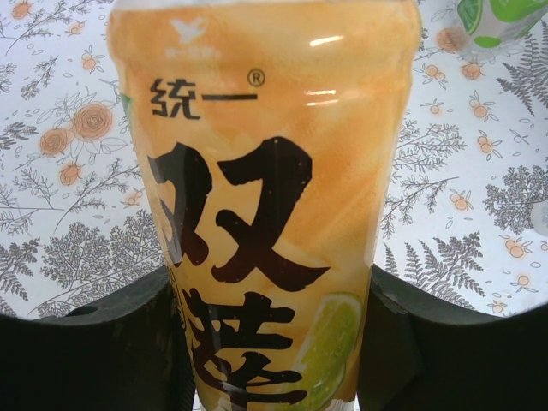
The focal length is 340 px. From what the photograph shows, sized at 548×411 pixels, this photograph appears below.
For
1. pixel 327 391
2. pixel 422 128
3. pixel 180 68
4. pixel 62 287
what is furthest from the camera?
pixel 422 128

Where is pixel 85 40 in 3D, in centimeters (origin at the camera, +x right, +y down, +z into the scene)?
(-19.5, -17.4, 34.9)

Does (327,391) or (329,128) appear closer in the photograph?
(329,128)

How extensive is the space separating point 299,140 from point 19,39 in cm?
42.9

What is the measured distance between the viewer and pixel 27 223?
0.305 m

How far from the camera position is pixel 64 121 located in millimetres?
328

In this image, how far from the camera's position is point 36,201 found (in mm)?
310

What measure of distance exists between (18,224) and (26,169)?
5.4cm

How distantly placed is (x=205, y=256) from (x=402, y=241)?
25.5 cm

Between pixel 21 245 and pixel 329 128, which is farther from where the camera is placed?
pixel 21 245

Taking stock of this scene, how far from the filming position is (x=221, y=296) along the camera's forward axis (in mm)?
75

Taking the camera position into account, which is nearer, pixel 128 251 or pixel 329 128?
pixel 329 128

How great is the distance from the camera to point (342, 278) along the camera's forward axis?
0.079m

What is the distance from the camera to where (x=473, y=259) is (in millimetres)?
286

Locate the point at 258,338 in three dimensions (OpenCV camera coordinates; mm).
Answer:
(-3, 31, 79)

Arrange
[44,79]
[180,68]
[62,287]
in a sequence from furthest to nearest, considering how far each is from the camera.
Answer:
1. [44,79]
2. [62,287]
3. [180,68]

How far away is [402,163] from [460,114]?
7.7cm

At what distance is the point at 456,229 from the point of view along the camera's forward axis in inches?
11.52

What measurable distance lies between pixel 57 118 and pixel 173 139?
336mm

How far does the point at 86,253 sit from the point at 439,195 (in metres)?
0.320

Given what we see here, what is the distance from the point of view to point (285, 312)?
0.252 feet

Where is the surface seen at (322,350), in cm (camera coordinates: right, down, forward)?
(1.3, 3.7, 8.5)

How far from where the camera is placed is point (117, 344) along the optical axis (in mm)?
62
